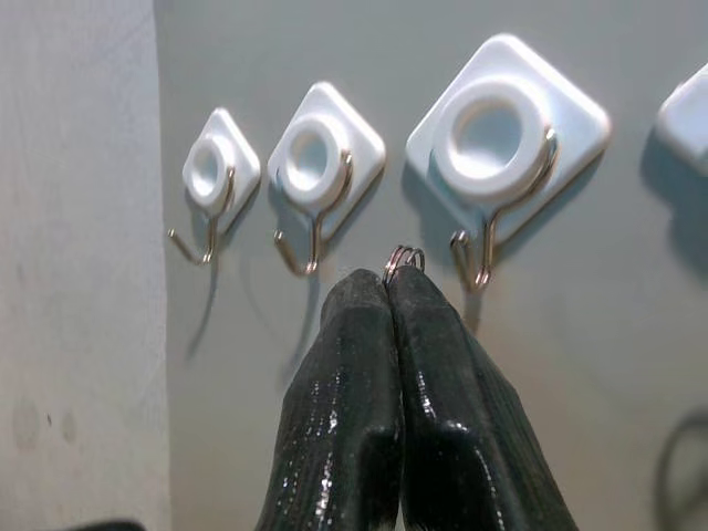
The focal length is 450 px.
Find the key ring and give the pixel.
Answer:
(405, 258)

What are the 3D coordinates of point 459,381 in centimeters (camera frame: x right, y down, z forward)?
(1.4, 1.7, 6.3)

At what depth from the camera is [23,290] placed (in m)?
0.40

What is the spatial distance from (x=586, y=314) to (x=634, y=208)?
0.03m

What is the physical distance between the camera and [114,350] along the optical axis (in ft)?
0.92

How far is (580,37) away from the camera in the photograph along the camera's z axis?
10.3 centimetres

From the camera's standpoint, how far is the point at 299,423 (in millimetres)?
59

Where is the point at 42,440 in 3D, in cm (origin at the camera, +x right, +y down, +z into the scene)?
(-26.8, 15.5, 38.6)

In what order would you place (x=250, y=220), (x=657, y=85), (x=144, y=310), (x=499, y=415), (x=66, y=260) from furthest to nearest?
(x=66, y=260) > (x=144, y=310) > (x=250, y=220) > (x=657, y=85) > (x=499, y=415)

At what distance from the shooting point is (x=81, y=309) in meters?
0.31

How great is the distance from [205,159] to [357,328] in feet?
0.50

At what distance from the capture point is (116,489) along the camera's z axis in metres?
0.29

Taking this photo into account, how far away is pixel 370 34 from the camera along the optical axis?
14.1 centimetres

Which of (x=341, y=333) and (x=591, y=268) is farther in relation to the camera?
(x=591, y=268)

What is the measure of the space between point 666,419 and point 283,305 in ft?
0.40

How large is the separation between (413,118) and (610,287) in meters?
0.07

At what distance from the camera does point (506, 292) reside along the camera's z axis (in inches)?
4.60

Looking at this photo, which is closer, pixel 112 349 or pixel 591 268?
pixel 591 268
